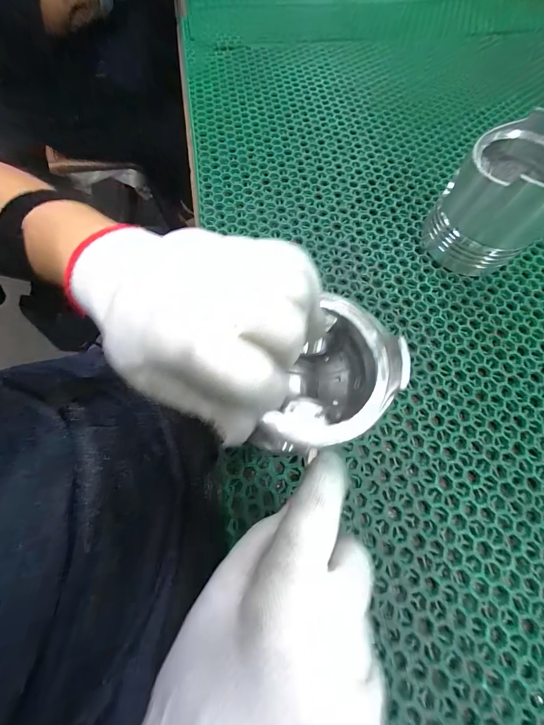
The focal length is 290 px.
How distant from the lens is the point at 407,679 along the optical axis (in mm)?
184

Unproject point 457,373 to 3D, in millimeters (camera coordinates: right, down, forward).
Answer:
(154, 6, 230)

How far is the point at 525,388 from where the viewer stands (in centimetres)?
22.5

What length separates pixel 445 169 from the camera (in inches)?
11.50

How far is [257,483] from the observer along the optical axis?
0.216 metres

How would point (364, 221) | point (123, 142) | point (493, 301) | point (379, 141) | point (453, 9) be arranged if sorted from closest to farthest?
point (493, 301) → point (364, 221) → point (379, 141) → point (453, 9) → point (123, 142)

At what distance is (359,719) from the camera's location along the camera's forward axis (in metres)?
0.117

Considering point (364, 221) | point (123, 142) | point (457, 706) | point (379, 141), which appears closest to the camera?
point (457, 706)

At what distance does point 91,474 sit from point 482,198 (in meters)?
0.394

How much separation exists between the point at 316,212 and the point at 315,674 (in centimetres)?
31.6

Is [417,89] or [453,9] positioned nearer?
[417,89]

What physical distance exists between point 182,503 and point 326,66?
1.976ft

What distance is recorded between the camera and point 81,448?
259 millimetres

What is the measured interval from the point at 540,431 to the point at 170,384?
0.268 metres

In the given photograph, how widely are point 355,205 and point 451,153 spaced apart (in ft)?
0.481

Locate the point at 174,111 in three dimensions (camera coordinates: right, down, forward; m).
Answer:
(-0.223, -0.587, 0.612)

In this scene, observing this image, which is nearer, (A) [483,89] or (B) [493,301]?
(B) [493,301]

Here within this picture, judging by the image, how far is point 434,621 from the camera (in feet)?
0.622

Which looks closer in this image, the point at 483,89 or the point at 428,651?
the point at 428,651

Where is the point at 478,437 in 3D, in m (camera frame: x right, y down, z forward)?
(0.157, 0.053, 0.216)

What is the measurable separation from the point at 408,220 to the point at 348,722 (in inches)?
13.23

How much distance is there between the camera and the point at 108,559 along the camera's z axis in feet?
0.873

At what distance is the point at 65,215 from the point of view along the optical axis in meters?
0.182
